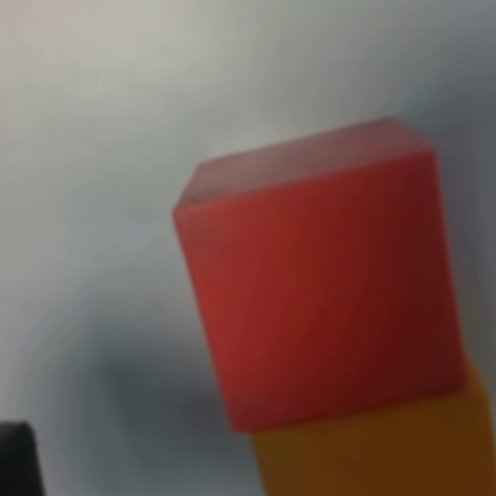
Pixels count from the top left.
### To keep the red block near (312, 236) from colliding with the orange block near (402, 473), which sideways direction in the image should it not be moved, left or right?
right

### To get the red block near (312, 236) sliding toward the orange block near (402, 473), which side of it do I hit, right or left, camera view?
left

